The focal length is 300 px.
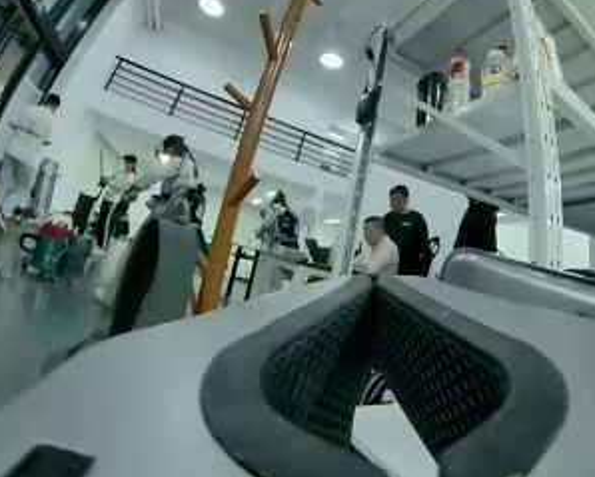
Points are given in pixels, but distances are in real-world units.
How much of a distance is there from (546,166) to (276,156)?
19.852 feet

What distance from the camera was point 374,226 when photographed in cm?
259.1

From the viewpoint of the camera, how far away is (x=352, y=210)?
2.826ft

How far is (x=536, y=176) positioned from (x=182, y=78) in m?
6.517

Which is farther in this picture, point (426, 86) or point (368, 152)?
point (368, 152)

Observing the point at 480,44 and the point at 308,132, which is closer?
the point at 480,44

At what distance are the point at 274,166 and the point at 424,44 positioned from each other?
540.9 cm

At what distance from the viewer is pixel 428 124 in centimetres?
66.1

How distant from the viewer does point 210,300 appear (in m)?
0.518

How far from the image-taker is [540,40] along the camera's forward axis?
1.129ft

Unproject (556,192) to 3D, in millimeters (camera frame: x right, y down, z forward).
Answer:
(355, -39, 327)

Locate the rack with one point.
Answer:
(256, 140)

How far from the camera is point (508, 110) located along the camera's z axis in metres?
0.483

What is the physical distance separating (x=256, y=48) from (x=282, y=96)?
4.058 feet

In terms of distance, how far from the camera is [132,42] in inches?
202.29

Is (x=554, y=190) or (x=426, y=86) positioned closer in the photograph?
(x=554, y=190)

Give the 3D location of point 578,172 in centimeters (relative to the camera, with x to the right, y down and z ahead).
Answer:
(94.4, -15.3, 74.6)

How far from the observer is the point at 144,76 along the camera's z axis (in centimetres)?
522.4
